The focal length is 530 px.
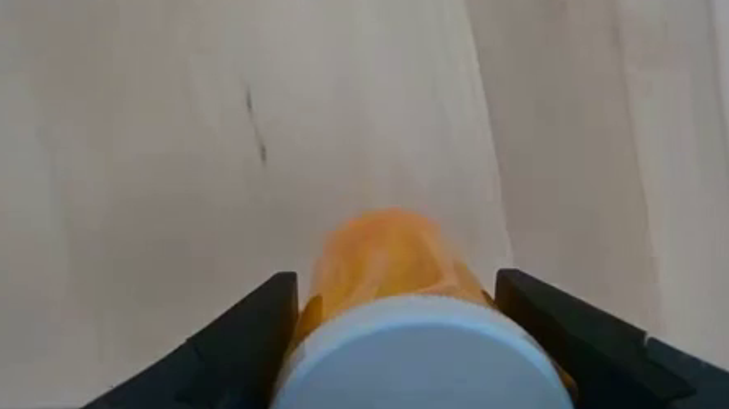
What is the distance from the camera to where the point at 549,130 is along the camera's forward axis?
17.9 cm

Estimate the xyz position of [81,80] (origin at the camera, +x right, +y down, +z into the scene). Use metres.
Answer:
(-0.090, -0.039, 0.164)

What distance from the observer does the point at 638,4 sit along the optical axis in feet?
0.589

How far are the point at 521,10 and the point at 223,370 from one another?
155 mm

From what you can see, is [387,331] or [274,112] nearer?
[387,331]

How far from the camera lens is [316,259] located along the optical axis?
0.573 ft

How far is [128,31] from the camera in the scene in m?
0.165

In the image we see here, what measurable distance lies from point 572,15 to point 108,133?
156 millimetres

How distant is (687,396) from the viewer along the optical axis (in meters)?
0.062

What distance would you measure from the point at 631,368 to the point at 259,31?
14.3cm

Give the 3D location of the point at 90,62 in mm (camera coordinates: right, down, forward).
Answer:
(-86, -45, 164)

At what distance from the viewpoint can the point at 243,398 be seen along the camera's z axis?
68mm

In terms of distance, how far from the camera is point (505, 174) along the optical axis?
0.179 meters

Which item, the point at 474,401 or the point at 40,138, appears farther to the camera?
the point at 40,138

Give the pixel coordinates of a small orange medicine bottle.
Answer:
[390, 270]

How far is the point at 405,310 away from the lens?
7.1 centimetres

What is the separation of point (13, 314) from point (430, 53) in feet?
0.523

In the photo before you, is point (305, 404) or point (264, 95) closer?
point (305, 404)
